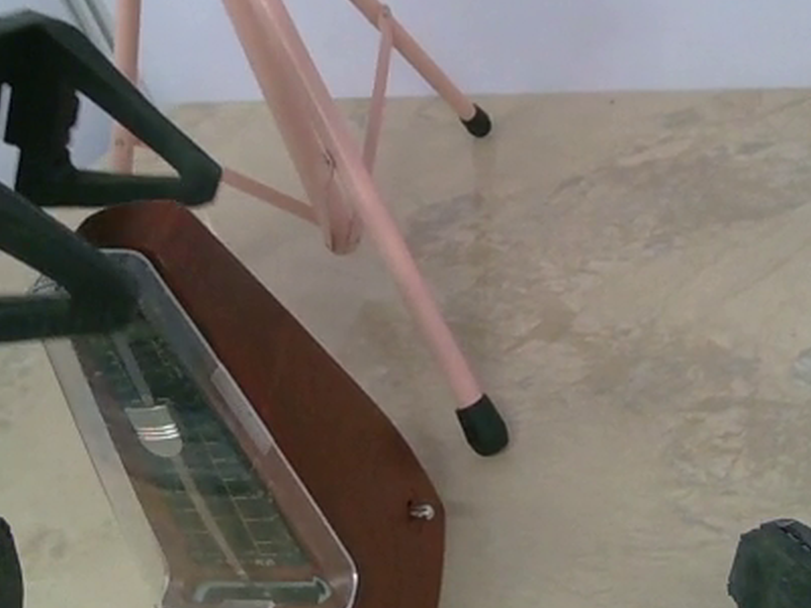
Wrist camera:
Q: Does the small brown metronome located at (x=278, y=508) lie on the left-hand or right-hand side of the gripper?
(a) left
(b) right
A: a
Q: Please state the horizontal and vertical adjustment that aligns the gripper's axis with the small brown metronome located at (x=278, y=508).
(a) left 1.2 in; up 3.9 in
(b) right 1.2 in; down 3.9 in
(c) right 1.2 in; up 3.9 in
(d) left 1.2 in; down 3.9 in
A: d
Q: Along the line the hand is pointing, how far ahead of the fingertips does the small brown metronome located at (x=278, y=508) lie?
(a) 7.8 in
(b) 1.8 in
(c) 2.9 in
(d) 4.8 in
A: d
